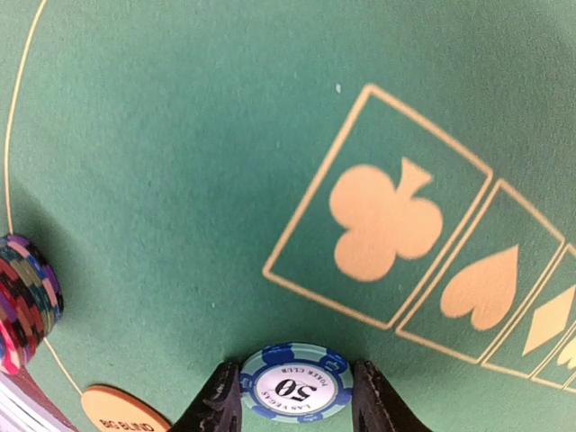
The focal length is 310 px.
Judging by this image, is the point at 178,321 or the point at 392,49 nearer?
the point at 392,49

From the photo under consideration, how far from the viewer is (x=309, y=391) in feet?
0.294

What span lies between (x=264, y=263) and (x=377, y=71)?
0.182ft

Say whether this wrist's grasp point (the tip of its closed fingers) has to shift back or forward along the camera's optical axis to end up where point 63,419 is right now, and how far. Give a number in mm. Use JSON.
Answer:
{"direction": "forward", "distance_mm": 29}

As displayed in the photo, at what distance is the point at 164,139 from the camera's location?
70mm

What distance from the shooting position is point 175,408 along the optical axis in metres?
0.101

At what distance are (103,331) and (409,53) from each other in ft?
0.419

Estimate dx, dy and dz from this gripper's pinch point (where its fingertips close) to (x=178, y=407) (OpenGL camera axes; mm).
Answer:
(-47, -23, -8)

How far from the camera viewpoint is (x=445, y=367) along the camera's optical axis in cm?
9.2

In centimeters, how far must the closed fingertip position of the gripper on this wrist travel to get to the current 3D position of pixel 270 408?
1.6

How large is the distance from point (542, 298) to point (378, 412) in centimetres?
7.5

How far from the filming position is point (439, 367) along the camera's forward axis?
9.2 centimetres

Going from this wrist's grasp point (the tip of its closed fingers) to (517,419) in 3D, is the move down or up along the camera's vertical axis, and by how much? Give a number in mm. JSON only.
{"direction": "down", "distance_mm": 58}

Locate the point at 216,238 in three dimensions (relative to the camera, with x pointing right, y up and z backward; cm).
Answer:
(-2.0, -0.6, -7.8)

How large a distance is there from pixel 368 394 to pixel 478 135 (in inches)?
3.01

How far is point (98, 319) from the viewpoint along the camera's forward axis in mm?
88

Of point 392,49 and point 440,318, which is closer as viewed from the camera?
point 392,49

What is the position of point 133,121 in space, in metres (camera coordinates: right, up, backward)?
(-0.040, 0.024, -0.068)

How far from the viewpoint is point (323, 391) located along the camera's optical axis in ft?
0.295

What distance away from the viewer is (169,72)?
6.5 cm

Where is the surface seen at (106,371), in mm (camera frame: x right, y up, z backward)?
(-75, -64, -97)

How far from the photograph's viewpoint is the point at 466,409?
10.2 centimetres

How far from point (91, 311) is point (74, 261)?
2.0 cm

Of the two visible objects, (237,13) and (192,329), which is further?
(192,329)

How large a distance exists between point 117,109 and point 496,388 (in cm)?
17.2
